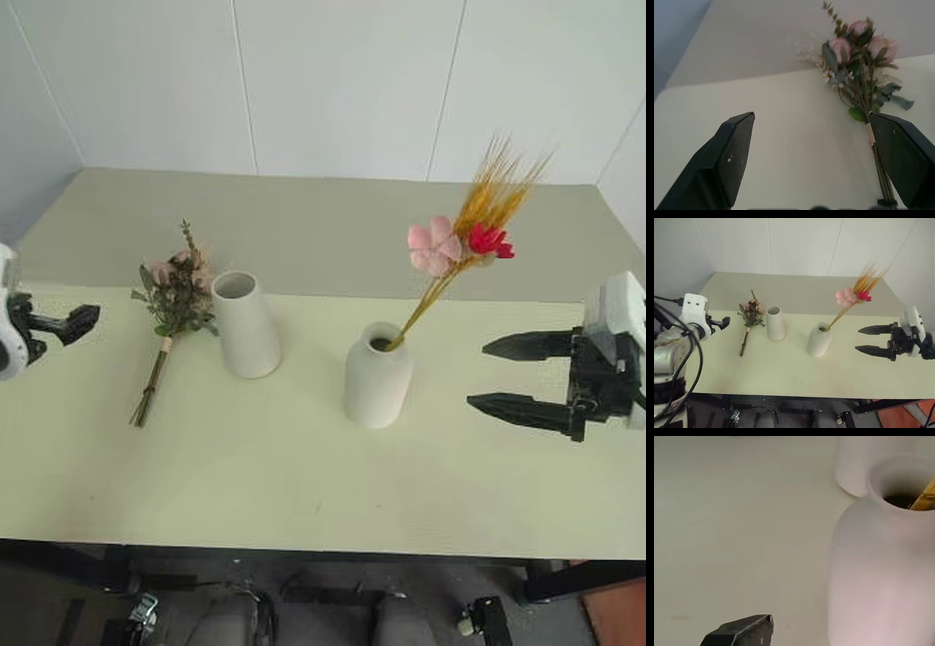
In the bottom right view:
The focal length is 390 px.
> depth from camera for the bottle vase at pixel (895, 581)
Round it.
0.19 metres
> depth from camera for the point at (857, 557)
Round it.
0.20 metres
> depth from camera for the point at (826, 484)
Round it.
0.41 metres
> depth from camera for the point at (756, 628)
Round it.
0.09 metres
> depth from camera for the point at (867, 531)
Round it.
0.19 metres
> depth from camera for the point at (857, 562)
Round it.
0.20 metres
